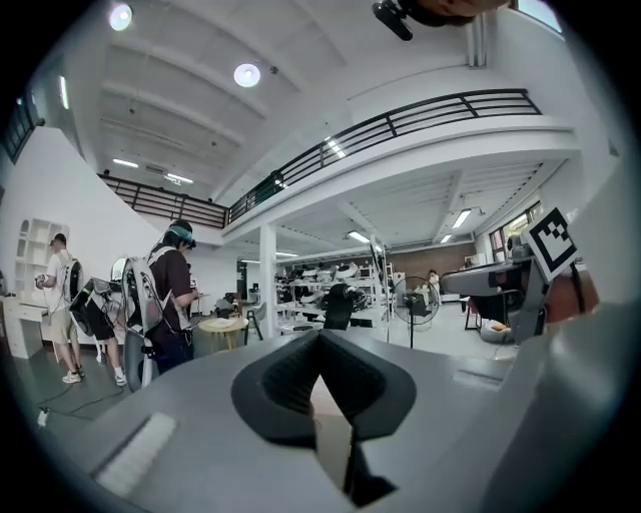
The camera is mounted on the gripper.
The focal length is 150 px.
The depth of pixel x=226, y=287 is 16.8 ft.
Pixel x=261, y=133 has a depth from the camera of 12.8 ft.
As far as I can tell, pixel x=285, y=327 is 8.9 ft from the camera.
From the lens, pixel x=402, y=146 is about 4.7 ft away.
With pixel x=250, y=122 set to zero depth, pixel x=198, y=176 sits at 5.8 ft.
The distance between the lens and pixel x=206, y=210 is 13.1 ft.
